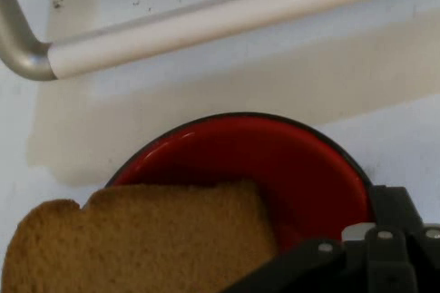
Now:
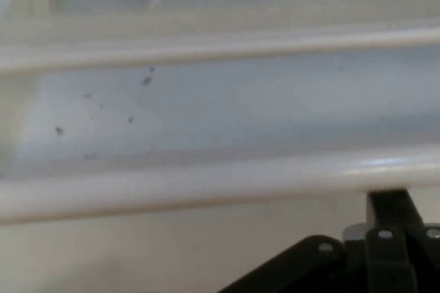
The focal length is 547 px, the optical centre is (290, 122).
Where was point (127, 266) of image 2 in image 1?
[202, 112]
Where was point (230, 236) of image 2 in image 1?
[277, 78]
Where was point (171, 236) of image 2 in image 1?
[231, 86]
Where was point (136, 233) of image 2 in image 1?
[204, 88]
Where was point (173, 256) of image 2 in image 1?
[236, 99]
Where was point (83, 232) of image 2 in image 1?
[164, 94]
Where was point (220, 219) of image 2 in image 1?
[266, 67]
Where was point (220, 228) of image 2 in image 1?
[268, 73]
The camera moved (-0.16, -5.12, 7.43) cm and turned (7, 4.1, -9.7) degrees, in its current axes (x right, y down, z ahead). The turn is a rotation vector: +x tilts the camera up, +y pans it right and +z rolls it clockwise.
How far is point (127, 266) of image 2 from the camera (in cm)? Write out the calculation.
Match in image 1: (202, 112)
Lens distortion: small
With the camera's turn undone = (202, 112) rotated by (-7, -4.1, 9.7) degrees = (158, 161)
Shift in y = 161 - 266 = -105 px
Pixels from centre = 161 - 122 = 39 px
Depth = (focal length · move down - pixels from centre · move ahead) / shift = (547 · (-5.12) - 39 · 7.43) / (-105) = (-2800.64 - 289.77) / (-105) = -3090.41 / (-105) = 29.4 cm
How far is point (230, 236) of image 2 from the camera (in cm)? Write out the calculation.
Match in image 1: (277, 78)
Lens distortion: small
With the camera's turn undone = (277, 78) rotated by (-7, -4.1, 9.7) degrees = (240, 140)
Shift in y = 140 - 236 = -96 px
Pixels from centre = 140 - 122 = 18 px
Depth = (focal length · move down - pixels from centre · move ahead) / shift = (547 · (-5.12) - 18 · 7.43) / (-96) = (-2800.64 - 133.74) / (-96) = -2934.38 / (-96) = 30.6 cm
